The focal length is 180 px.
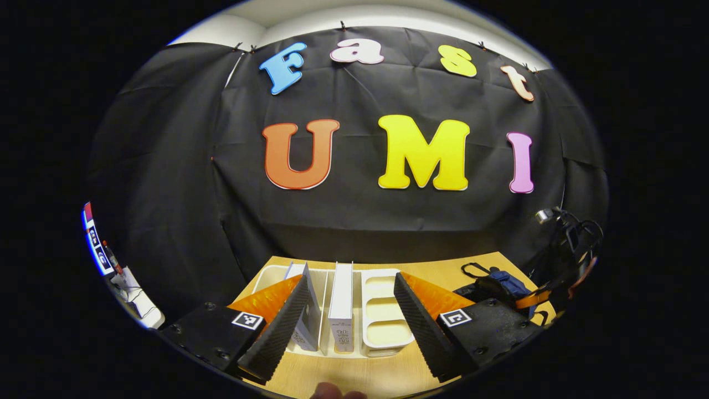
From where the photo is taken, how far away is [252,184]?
56.7cm

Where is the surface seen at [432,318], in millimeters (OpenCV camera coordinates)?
(41, 70, 66)

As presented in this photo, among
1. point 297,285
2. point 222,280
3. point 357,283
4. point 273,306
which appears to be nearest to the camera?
point 273,306

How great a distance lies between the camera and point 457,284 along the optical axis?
18.29 inches

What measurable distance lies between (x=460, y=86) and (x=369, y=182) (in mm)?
581

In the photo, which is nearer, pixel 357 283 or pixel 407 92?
pixel 357 283

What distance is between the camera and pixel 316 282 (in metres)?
0.357

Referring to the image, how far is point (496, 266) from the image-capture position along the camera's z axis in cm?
51.6

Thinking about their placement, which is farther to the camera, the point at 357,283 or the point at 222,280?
the point at 222,280

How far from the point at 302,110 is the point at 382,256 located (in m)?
0.669

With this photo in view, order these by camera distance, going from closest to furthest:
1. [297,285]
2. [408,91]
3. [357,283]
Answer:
[297,285], [357,283], [408,91]

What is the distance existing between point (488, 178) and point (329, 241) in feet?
2.155

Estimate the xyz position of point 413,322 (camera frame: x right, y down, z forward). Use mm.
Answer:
(38, 88, 82)

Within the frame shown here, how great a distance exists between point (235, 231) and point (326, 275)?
1.719 ft

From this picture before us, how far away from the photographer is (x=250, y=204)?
0.588 m

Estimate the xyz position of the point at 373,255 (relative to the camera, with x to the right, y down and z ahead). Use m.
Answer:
(0.075, 0.231, 0.631)

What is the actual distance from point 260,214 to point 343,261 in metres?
0.382

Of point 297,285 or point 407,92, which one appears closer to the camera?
point 297,285

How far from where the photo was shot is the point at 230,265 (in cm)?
61.1

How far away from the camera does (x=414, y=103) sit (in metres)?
0.482

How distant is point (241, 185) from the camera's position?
0.564 metres

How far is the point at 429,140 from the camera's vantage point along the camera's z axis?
50.6 cm

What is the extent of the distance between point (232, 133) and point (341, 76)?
47.8 cm
